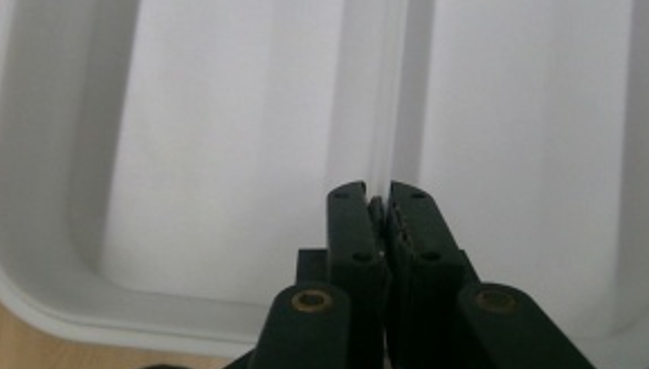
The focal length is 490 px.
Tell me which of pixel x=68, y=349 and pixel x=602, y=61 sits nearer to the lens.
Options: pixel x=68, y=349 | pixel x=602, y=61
pixel x=602, y=61

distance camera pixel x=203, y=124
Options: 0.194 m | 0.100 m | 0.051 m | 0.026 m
0.194 m

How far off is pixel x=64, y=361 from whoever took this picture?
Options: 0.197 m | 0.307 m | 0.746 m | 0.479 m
0.307 m

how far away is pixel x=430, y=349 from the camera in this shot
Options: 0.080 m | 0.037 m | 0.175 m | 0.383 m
0.080 m

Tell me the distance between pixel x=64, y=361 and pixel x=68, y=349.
0.008 m.

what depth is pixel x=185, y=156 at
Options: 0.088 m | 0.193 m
0.193 m

